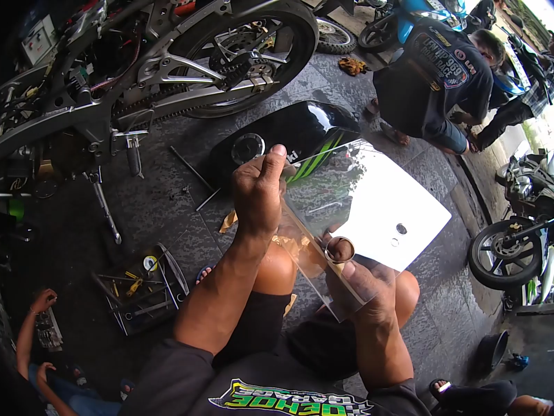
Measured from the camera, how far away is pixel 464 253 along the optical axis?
836 millimetres

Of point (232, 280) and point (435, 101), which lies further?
point (435, 101)

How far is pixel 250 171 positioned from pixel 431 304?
1.03 meters

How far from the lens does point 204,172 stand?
0.77 metres

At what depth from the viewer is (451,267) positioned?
2.658 feet

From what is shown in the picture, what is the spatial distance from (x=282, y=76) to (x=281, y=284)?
79.3cm

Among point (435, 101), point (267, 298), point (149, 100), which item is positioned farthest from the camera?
point (435, 101)

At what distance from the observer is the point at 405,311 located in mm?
294

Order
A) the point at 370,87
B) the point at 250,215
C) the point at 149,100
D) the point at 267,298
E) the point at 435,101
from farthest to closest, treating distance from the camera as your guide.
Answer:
the point at 370,87 → the point at 435,101 → the point at 149,100 → the point at 267,298 → the point at 250,215

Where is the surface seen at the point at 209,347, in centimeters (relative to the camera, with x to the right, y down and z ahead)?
(-11.0, 21.7, 26.9)

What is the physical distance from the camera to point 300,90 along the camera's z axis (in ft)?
3.12

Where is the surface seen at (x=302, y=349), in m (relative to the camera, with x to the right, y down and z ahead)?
(0.052, 0.324, 0.410)

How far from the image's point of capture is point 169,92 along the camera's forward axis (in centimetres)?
44.4

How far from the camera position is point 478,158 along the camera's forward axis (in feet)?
3.90

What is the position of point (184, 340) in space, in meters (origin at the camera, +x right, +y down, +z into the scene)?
(-0.145, 0.200, 0.258)

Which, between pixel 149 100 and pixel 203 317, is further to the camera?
pixel 149 100

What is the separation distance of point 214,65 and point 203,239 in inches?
24.11

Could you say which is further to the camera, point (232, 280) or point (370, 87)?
point (370, 87)

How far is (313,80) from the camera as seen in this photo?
0.99 meters

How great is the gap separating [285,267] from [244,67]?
0.43 metres

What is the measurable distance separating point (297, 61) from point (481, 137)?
70.01 inches

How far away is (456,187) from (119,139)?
1.62m

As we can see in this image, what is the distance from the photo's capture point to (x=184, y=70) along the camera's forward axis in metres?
0.46
